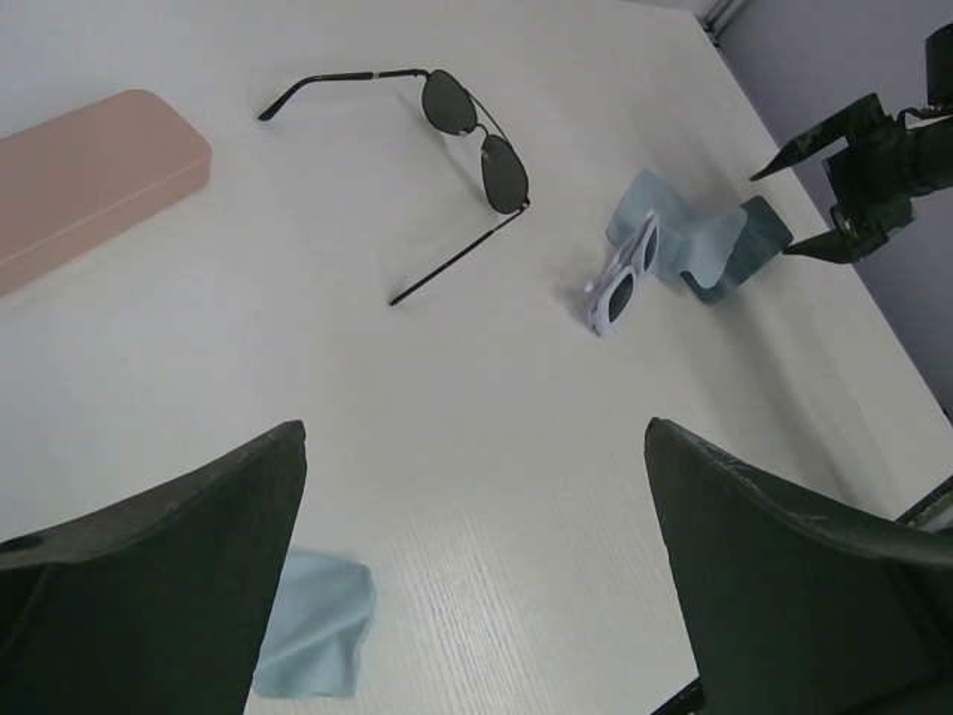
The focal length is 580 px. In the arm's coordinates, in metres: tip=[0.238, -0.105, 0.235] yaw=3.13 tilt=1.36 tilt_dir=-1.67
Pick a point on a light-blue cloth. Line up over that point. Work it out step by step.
Light-blue cloth: at (322, 611)
Where the gripper would land: (323, 553)
Error right in the picture ≈ 0.002 m
Error up in the picture ≈ -0.031 m
Picture right, in the arm's axes = (cos(yaw), sin(yaw)) = (cos(3.13), sin(3.13)) = (-1.000, 0.012)
Picture up, in the arm's axes = (-sin(yaw), cos(yaw)) = (-0.012, -1.000)
Move = error right × picture right + error up × picture up = 0.002 × (-1.000, 0.012) + (-0.031) × (-0.012, -1.000) = (-0.002, 0.031) m
New position = tip + move = (0.238, -0.105) + (-0.002, 0.031) = (0.236, -0.074) m
Distance to move = √((-0.002)² + 0.031²) = 0.031 m
Lined up to begin with (within 0.02 m)? 0.031 ≥ 0.02, so no
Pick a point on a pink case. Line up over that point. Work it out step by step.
Pink case: at (91, 172)
Where the gripper would land: (323, 553)
Error right in the picture ≈ -0.162 m
Error up in the picture ≈ 0.198 m
Picture right, in the arm's axes = (cos(yaw), sin(yaw)) = (cos(3.13), sin(3.13)) = (-1.000, 0.012)
Picture up, in the arm's axes = (-sin(yaw), cos(yaw)) = (-0.012, -1.000)
Move = error right × picture right + error up × picture up = -0.162 × (-1.000, 0.012) + 0.198 × (-0.012, -1.000) = (0.160, -0.200) m
New position = tip + move = (0.238, -0.105) + (0.160, -0.200) = (0.398, -0.305) m
Distance to move = √(0.160² + (-0.200)²) = 0.256 m
Lined up to begin with (within 0.02 m)? 0.256 ≥ 0.02, so no
